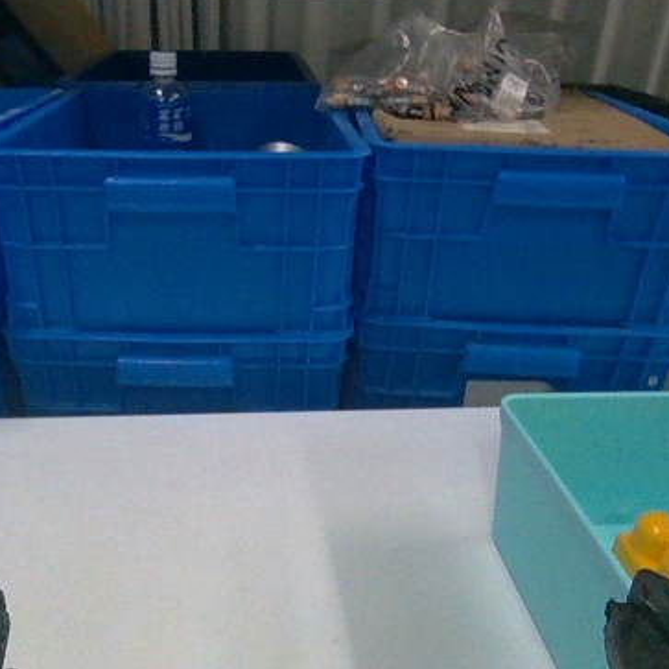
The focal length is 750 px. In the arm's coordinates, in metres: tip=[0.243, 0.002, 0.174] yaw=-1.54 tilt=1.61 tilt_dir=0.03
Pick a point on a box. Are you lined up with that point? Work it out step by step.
Box: at (531, 516)
Spot straight below the gripper: below the image
Offset right in the image: about 0.147 m
Offset up in the image: about 0.264 m
Image right, in the arm's axes = (cos(yaw), sin(yaw)) = (cos(-1.54), sin(-1.54)) = (0.031, -1.000)
Image up, in the arm's axes = (-sin(yaw), cos(yaw)) = (1.000, 0.031)
Move = offset right * image right + offset up * image up = 0.147 * (0.031, -1.000) + 0.264 * (1.000, 0.031) = (0.269, -0.139) m
Goal = tip + move = (0.243, 0.002) + (0.269, -0.139) = (0.512, -0.137) m
Length of the move = sqrt(0.269^2 + (-0.139)^2) = 0.303 m
Lined up (within 0.02 m)? 0.303 >= 0.02, so no
